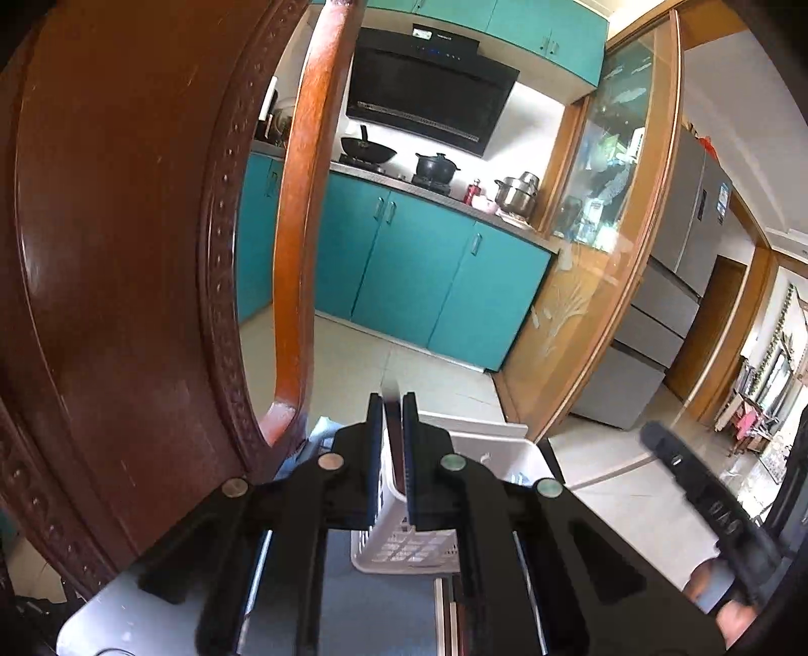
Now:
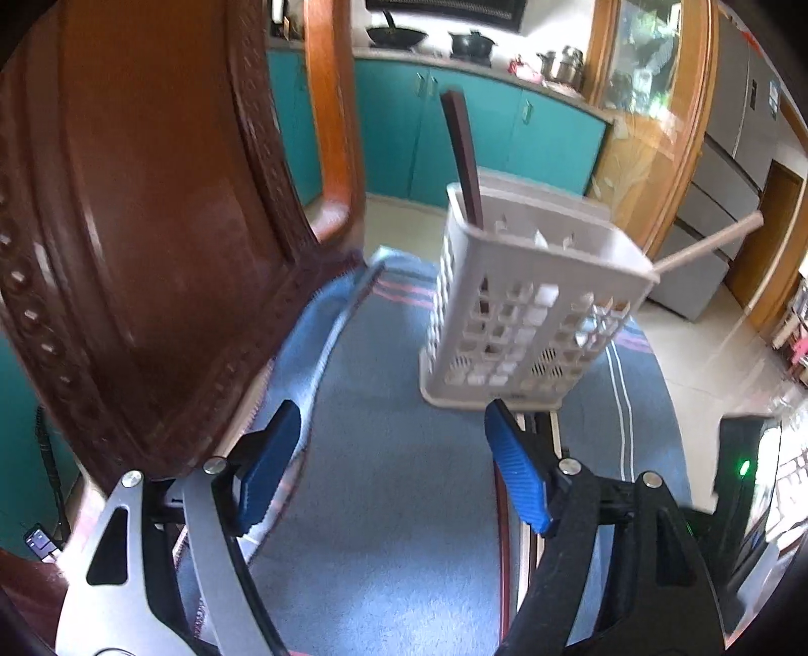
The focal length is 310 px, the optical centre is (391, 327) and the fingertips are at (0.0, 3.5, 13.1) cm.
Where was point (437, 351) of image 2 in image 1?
[366, 543]
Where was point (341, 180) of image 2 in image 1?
[291, 384]
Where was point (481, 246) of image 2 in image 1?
[406, 502]
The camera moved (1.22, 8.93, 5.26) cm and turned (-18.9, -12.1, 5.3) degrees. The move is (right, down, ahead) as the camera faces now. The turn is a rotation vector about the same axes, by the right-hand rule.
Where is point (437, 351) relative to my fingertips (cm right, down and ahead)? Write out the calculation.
Same point in image 1: (366, 543)
Lens distortion: too large to triangulate
Depth ≈ 21.7 cm
Right of the camera = (x - centre x) * depth / focal length = (437 - 391) * 21.7 / 310 = 3.2 cm
Down from the camera = (y - centre y) * depth / focal length = (351 - 327) * 21.7 / 310 = 1.7 cm
Offset = (right, down, depth) - fingertips = (3.2, 1.7, 21.7) - (0.0, 3.5, 13.1) = (3.2, -1.8, 8.6) cm
Between the fingers? no
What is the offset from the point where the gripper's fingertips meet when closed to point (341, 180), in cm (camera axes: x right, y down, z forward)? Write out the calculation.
Same point in image 1: (291, 384)
Lens distortion: too large to triangulate
Depth ≈ 25.3 cm
Right of the camera ≈ -4.5 cm
Down from the camera ≈ -13.2 cm
Offset = (right, down, depth) - fingertips = (-4.5, -13.2, 25.3) - (0.0, 3.5, 13.1) = (-4.5, -16.7, 12.2) cm
Between the fingers? no
